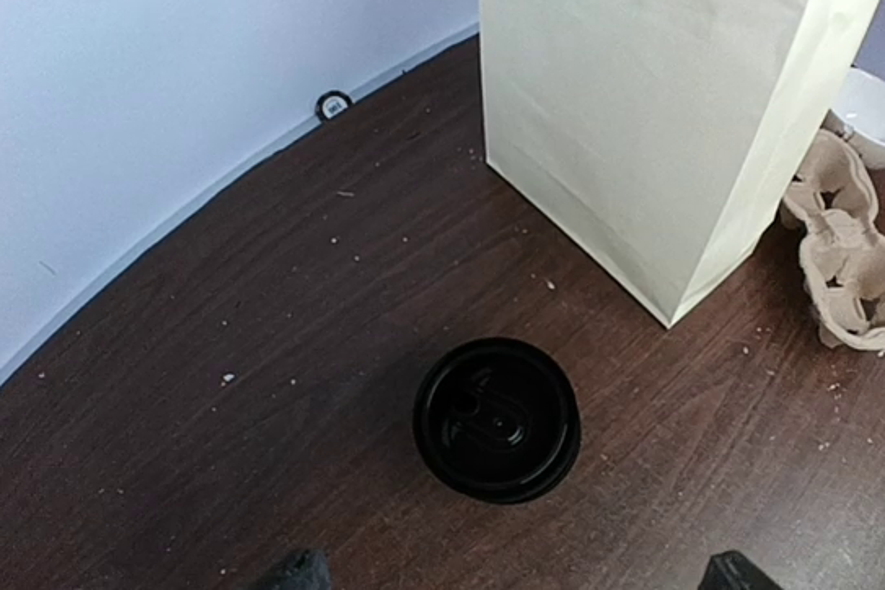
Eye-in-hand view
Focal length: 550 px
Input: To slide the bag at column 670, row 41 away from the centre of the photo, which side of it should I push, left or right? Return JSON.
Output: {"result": "left"}
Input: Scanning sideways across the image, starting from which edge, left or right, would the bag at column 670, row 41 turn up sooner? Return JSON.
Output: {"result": "right"}
